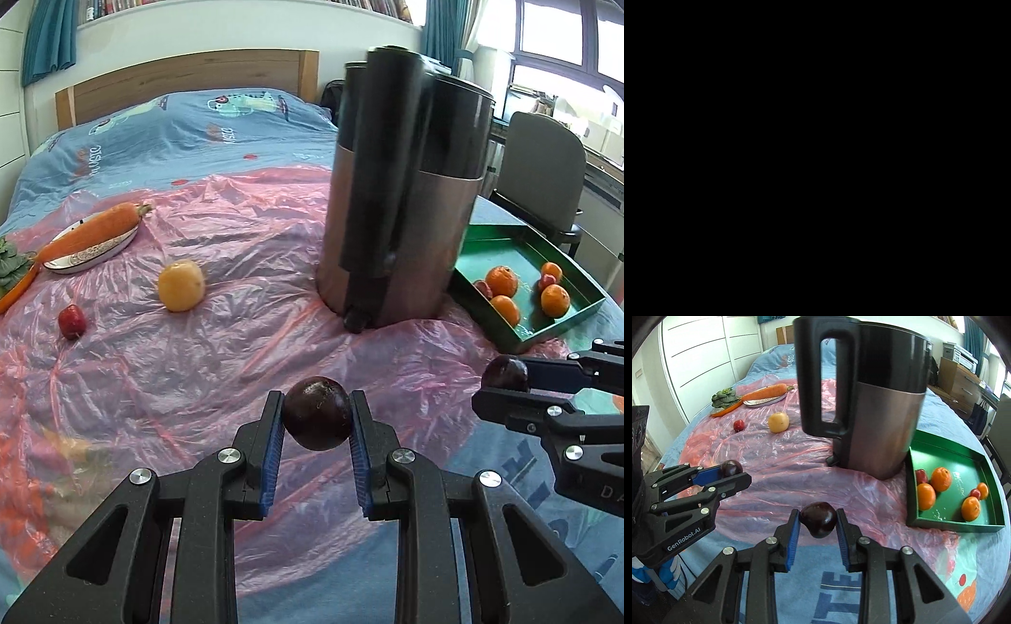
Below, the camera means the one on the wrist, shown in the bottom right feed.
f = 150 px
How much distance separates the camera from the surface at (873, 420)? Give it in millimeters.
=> It's roughly 161 millimeters from the lens.
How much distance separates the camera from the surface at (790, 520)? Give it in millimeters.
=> It's roughly 100 millimeters from the lens.
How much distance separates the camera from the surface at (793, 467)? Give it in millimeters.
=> It's roughly 252 millimeters from the lens.
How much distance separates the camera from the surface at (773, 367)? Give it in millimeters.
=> It's roughly 916 millimeters from the lens.
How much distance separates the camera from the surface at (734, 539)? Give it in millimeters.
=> It's roughly 178 millimeters from the lens.
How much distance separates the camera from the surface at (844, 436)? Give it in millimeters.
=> It's roughly 191 millimeters from the lens.
